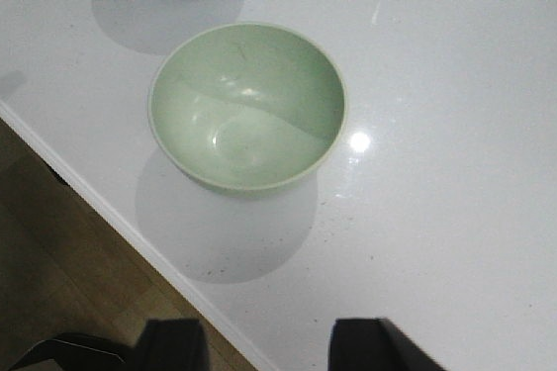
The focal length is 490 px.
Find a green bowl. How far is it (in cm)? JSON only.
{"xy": [246, 99], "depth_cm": 37.7}
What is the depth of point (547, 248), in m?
0.36
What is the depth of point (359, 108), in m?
0.40
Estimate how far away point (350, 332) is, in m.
0.10
